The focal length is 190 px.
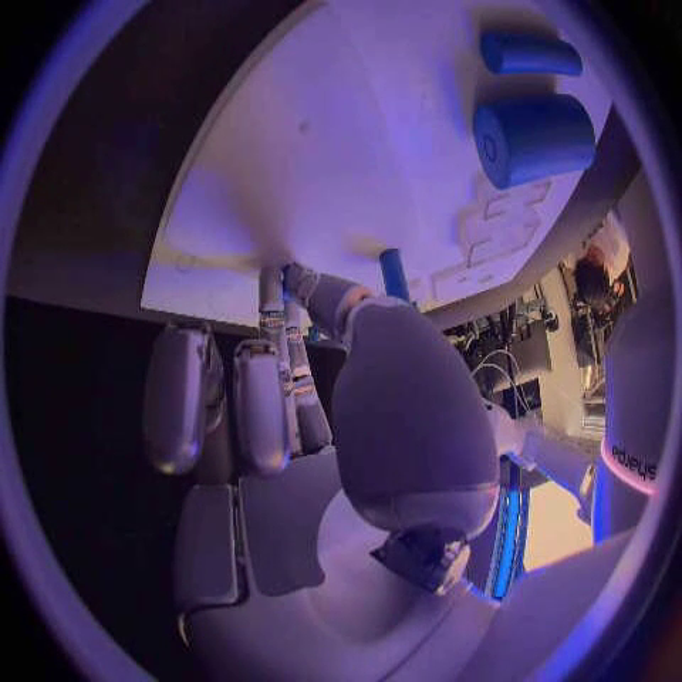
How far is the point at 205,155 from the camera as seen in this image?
0.05m

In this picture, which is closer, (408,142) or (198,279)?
(408,142)

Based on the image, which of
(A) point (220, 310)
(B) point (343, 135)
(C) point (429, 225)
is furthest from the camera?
(A) point (220, 310)

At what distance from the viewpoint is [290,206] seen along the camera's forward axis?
9.2 cm

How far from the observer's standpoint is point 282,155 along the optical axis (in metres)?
0.07

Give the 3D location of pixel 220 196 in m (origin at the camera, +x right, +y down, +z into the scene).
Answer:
(-0.056, -0.056, 0.073)

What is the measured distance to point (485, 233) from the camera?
0.11 meters

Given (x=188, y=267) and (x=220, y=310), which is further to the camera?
(x=220, y=310)

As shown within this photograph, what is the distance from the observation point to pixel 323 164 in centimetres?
7.4

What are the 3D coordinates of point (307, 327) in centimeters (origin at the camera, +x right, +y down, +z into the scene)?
(-4.4, -1.6, 29.0)

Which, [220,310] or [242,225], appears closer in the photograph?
[242,225]

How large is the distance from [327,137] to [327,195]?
0.095ft

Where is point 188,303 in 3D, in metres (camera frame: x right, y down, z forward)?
(-0.142, -0.029, 0.149)

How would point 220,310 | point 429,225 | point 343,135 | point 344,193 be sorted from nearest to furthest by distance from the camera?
point 343,135, point 344,193, point 429,225, point 220,310

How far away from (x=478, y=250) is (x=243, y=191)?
0.558 ft

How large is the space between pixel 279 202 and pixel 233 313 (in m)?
0.14

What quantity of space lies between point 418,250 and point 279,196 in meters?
0.12

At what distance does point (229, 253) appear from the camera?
4.37 inches

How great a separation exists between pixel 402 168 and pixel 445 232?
0.247 feet

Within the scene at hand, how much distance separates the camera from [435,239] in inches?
5.46

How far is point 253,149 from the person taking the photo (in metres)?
0.06

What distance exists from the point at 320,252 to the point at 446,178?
9.4cm

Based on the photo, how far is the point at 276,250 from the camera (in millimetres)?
121
